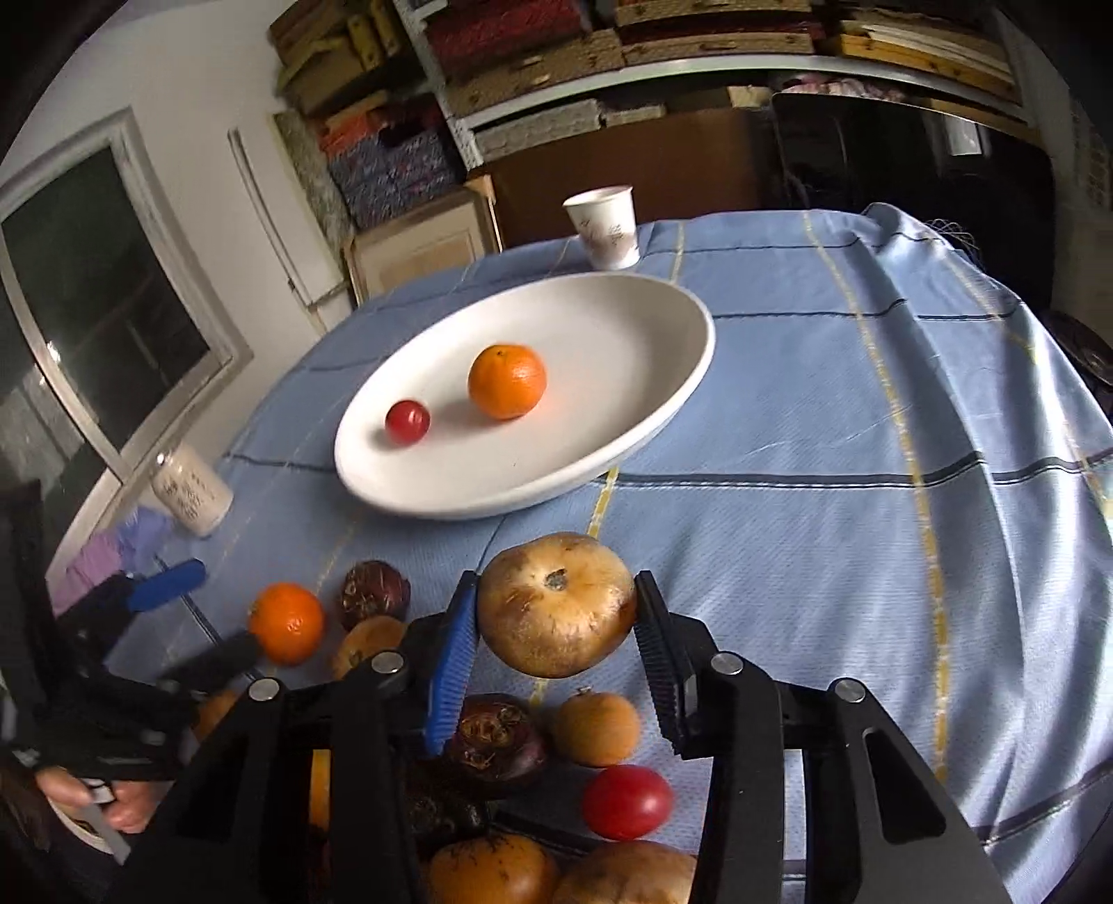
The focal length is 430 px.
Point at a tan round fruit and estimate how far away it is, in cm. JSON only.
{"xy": [554, 607], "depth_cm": 10.6}
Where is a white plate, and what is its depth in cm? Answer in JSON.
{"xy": [624, 346], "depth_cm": 29.0}
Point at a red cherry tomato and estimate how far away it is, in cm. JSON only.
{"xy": [627, 802], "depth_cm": 9.6}
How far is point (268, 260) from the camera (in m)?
1.107
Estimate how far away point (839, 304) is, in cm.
26.6
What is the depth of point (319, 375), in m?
0.484
